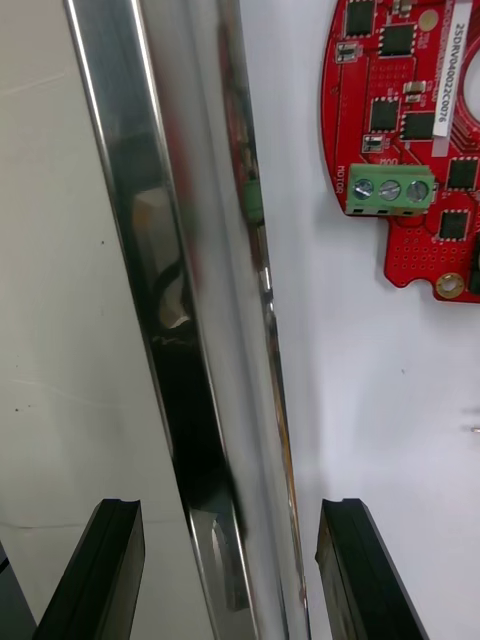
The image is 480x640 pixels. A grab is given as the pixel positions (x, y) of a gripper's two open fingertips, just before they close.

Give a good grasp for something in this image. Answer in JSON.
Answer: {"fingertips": [[367, 264], [386, 111]]}

